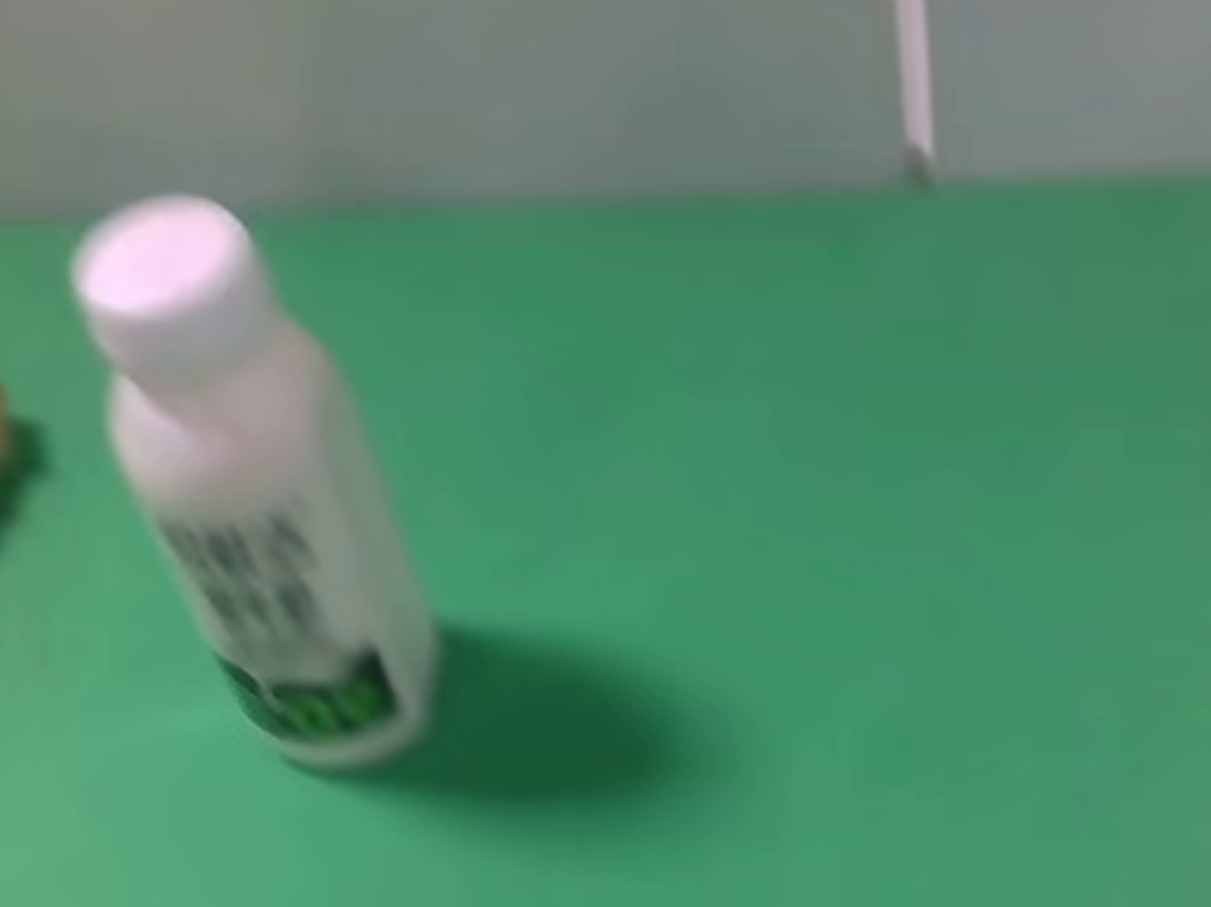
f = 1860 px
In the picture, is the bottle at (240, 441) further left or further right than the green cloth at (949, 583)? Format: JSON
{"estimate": "left"}

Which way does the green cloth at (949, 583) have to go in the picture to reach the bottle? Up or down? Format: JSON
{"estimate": "up"}

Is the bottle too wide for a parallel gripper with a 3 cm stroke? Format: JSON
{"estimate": true}

